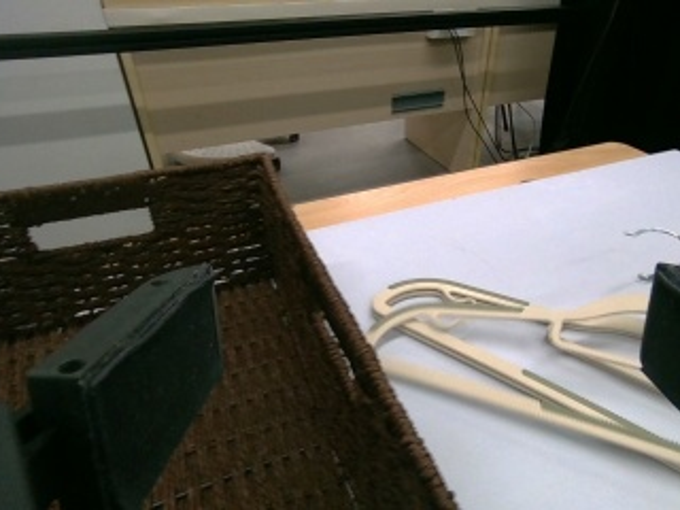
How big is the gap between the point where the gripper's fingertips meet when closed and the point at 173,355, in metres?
0.059

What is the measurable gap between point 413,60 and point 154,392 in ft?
5.417

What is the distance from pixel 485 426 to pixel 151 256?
11.14 inches

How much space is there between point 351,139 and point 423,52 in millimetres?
837

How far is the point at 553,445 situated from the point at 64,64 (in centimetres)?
135.2

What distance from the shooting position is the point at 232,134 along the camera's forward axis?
148.8 centimetres

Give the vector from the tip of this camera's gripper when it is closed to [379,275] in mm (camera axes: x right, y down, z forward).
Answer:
(17, 11, 319)

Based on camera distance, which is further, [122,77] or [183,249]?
[122,77]

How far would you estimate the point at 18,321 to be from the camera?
1.216 feet

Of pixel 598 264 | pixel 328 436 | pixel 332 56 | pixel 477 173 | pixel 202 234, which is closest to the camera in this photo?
pixel 328 436

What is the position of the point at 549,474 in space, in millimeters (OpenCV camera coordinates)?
(124, 131, 262)

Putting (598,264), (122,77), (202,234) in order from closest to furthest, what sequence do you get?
(202,234), (598,264), (122,77)

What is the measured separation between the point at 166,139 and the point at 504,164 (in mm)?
1100

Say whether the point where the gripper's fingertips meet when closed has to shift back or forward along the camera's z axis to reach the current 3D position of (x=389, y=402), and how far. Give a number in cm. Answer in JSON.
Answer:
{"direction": "forward", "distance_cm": 5.6}

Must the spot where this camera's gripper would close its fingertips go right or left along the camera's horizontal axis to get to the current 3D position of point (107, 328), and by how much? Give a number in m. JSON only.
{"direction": "left", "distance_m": 0.055}

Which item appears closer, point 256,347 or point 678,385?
point 678,385

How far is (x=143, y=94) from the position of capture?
1.347m

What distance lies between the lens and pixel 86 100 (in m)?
1.253

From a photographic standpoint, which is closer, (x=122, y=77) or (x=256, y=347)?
(x=256, y=347)

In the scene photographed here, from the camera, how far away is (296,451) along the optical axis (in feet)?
0.923

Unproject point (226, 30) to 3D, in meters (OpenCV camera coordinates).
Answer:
(-0.242, -0.483, 1.015)

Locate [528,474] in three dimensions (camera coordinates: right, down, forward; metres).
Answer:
(0.112, 0.131, 0.263)

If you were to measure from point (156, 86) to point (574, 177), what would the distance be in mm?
1181

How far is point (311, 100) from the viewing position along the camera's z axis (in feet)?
4.957

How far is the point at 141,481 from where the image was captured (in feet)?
0.231

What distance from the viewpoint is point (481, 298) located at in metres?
0.389

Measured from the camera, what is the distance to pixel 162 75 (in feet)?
4.384
